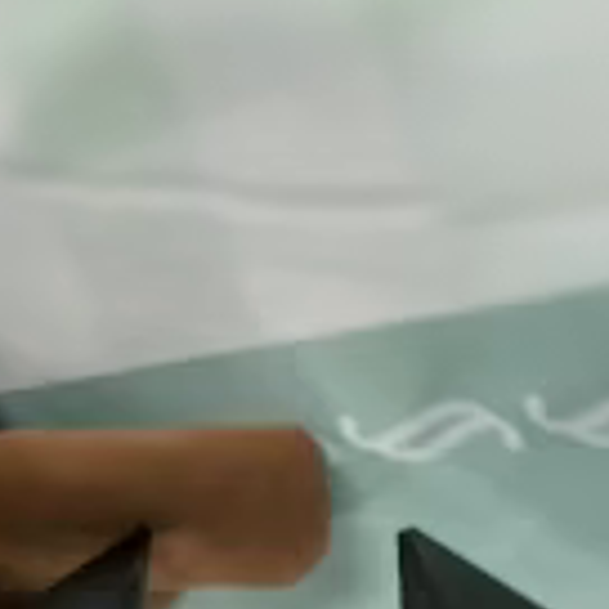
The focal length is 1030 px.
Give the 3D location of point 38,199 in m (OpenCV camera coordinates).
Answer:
(-0.057, -0.023, 0.220)

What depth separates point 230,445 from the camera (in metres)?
0.196

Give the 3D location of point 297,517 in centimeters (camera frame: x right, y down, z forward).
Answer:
(-0.1, 4.1, 19.8)

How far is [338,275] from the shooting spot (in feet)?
0.603

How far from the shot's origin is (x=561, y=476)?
177 millimetres

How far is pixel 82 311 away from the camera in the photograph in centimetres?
22.6

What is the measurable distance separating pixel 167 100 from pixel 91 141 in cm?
2.3

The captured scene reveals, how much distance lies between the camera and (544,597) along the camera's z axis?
18.6cm

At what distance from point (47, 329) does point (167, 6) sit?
8.5 centimetres

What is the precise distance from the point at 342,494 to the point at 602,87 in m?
0.093

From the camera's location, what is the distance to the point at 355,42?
169 millimetres

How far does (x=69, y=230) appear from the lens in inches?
8.59

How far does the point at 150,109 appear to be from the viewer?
0.195 m

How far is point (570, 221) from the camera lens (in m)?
0.161

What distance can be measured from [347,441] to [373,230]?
4.5 centimetres

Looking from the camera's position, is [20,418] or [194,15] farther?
[20,418]

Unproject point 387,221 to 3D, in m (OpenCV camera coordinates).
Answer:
(0.014, -0.014, 0.175)

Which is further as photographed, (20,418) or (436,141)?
(20,418)

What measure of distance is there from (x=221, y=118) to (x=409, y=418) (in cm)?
6.5

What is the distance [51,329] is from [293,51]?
0.095 meters
